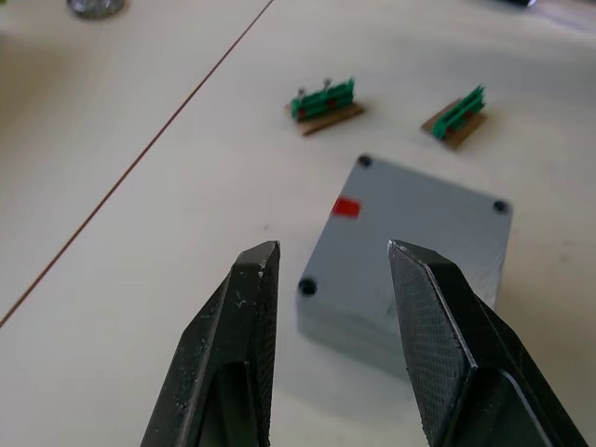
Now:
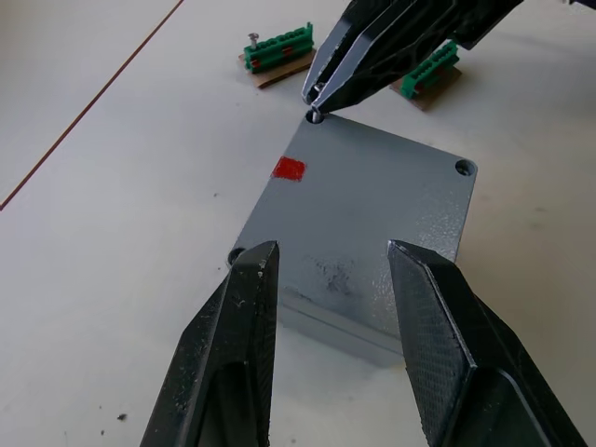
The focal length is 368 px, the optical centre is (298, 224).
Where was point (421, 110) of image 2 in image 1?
[451, 151]
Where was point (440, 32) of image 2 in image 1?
moved
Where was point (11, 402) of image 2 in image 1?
[108, 419]
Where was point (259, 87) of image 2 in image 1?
[303, 134]
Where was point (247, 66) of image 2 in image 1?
[292, 115]
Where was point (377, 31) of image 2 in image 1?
moved
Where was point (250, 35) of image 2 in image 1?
[298, 90]
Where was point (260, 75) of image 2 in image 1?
[304, 124]
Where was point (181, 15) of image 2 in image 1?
[230, 72]
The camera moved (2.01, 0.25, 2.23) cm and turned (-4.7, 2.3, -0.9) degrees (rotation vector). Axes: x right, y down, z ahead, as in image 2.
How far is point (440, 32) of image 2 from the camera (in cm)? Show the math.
Match in image 1: it moved, so can't triangulate
Depth ≈ 13.0 cm
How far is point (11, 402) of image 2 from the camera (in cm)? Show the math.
Match in image 1: (108, 419)
Lens distortion: small
Without the rotation = (108, 419) rotated by (4.7, -2.3, 0.9) degrees = (94, 383)
Parallax in x = 94 − 11 = 83 px
Pixels from centre = 94 − 298 = -204 px
Depth = (focal length × move right − pixels from centre × move ahead) / parallax = (368 × 2.01 − (-204) × 2.23) / 83 = (739.68 − (-454.92)) / 83 = 1194.6 / 83 = 14.4 cm
